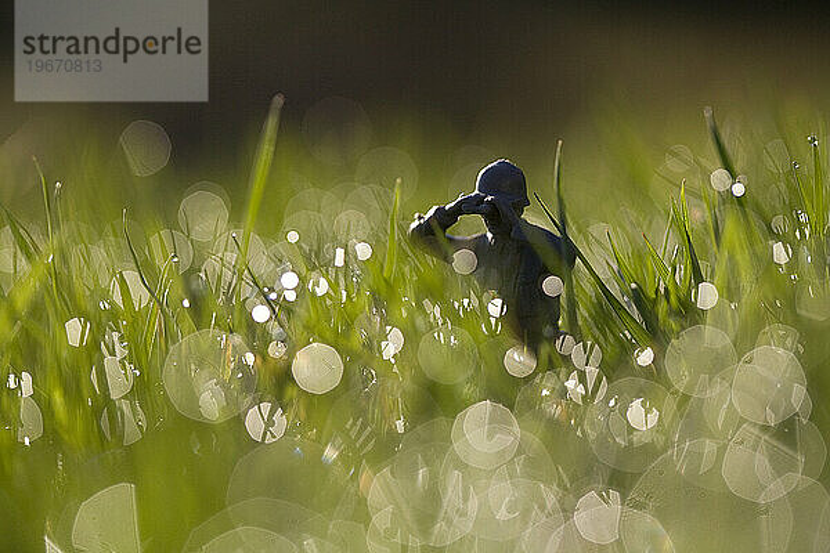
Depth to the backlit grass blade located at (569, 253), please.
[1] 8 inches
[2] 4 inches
[1] 8 inches
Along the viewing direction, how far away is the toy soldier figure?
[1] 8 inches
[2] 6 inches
[1] 8 inches
